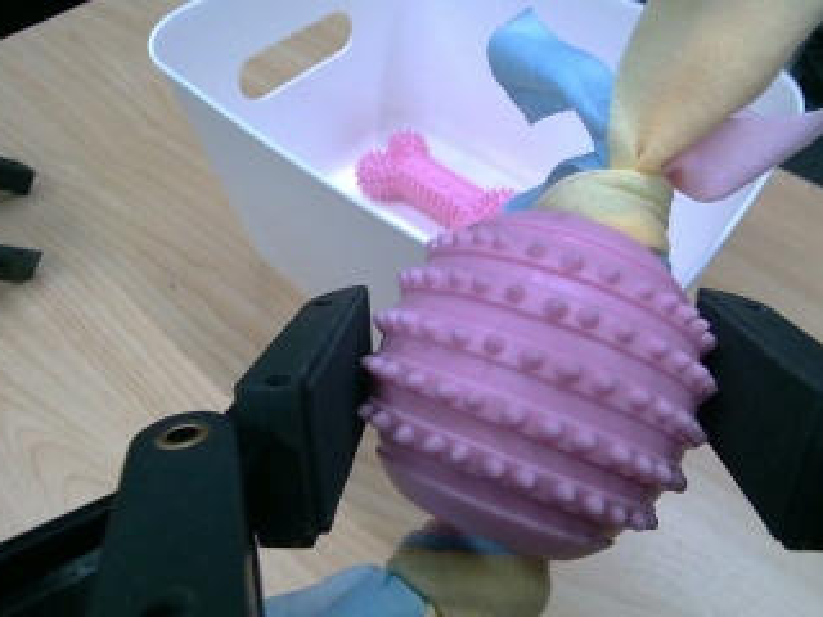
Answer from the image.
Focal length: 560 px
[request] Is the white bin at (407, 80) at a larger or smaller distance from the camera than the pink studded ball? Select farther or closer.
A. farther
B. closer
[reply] A
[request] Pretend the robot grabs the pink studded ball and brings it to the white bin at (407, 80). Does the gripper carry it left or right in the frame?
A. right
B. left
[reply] B
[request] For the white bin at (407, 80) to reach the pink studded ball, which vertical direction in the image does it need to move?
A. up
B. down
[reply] B
